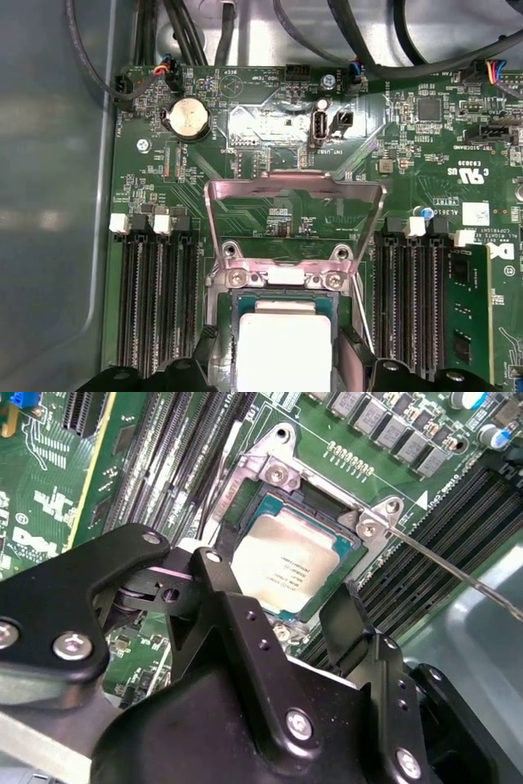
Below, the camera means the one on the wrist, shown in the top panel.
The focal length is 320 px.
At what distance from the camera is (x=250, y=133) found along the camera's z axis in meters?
0.166

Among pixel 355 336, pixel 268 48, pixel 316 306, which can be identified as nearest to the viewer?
pixel 355 336

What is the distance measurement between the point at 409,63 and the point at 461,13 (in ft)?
0.144

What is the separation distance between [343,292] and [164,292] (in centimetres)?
8.7

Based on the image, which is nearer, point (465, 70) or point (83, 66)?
point (83, 66)

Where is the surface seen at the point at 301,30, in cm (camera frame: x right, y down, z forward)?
(2.3, -9.7, 18.4)

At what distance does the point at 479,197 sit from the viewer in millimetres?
160

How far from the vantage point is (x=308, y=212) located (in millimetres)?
162

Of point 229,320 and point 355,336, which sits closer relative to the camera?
point 355,336

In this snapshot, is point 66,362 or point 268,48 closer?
point 66,362

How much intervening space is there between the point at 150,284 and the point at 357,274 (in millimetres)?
101

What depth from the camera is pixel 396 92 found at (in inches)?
6.53

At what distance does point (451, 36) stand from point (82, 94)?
197mm

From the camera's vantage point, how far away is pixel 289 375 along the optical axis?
0.148m

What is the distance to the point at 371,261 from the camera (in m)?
0.158

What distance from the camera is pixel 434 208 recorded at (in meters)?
0.161

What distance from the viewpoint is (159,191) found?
16.5 centimetres

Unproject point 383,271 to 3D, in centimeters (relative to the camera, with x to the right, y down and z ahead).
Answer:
(5.9, 3.5, 15.6)

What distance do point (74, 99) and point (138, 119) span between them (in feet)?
0.116

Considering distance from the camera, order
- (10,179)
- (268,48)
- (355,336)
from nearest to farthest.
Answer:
(10,179)
(355,336)
(268,48)

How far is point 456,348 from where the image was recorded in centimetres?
14.2

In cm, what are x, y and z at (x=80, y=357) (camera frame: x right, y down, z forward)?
(-8.3, 7.2, 14.6)

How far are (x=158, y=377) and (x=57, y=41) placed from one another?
0.129 metres
